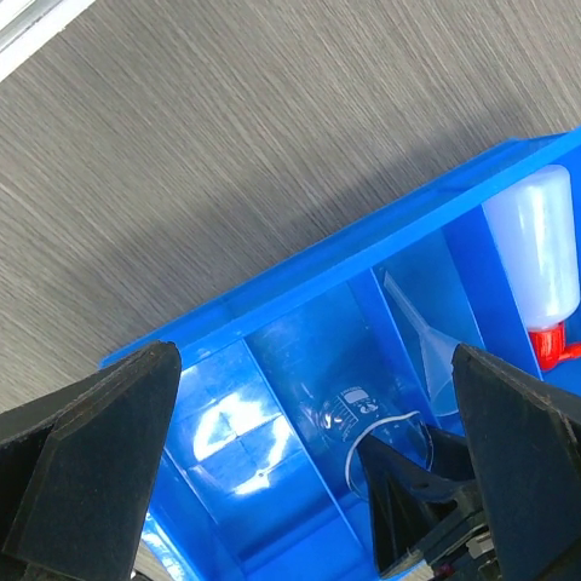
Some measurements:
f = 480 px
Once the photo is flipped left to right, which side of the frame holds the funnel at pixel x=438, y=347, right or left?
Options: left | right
left
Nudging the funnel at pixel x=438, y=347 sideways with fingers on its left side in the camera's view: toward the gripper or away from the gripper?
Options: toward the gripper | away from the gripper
away from the gripper
